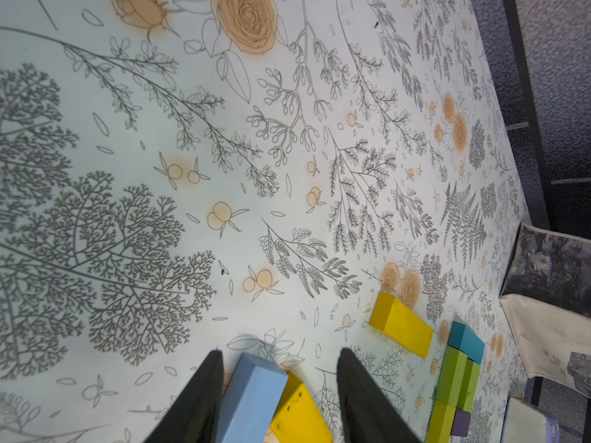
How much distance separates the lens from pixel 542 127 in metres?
0.448

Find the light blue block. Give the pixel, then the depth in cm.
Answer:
(251,399), 13.6 cm

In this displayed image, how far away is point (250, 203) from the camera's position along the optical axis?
144 millimetres

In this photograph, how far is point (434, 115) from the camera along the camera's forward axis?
0.907ft

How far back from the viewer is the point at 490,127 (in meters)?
0.384

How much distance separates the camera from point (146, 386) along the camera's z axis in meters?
0.114

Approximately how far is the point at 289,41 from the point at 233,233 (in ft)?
0.382

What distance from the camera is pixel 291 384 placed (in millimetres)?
162

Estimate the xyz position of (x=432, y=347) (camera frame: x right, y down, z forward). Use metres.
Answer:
(0.159, 0.138, 0.307)

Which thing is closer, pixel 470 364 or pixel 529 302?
pixel 470 364

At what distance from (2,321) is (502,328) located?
2.111 feet

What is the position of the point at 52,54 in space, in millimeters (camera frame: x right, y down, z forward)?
(-92, -59, 87)

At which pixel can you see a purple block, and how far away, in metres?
[460, 421], 0.335 metres

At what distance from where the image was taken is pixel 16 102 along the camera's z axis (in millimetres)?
81

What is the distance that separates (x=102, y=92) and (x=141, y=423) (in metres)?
0.141

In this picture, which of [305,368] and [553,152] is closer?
[305,368]

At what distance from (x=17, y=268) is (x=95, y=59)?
82 mm

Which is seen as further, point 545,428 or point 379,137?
point 545,428

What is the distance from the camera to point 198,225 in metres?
0.125
